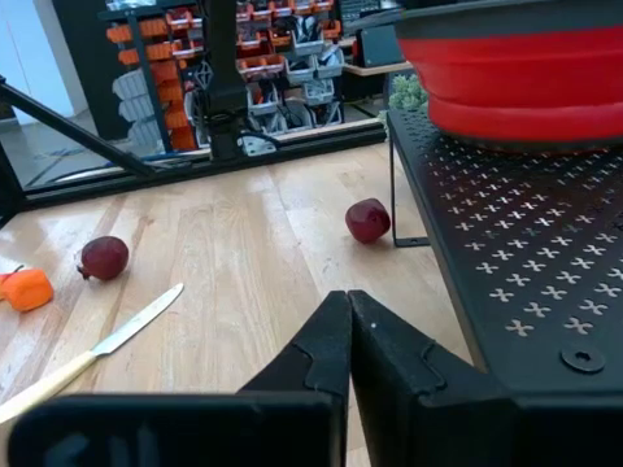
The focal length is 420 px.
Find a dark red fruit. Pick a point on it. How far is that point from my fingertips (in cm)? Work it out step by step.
Where the fingertips would meet: at (344, 307), depth ≈ 10.9 cm
Dark red fruit: at (367, 215), depth ≈ 42.5 cm
Ahead = object depth - fingertip depth = 42.5 - 10.9 = 31.6 cm
Right of the fingertips ≈ 5.4 cm
Down from the fingertips ≈ -3.9 cm
Total distance = sqrt(ahead^2 + right^2 + down^2) = sqrt(31.6^2 + 5.4^2 + (-3.9)^2) = 32.3 cm
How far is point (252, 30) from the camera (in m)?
2.22
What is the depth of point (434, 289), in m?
0.36
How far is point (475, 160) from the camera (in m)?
0.25
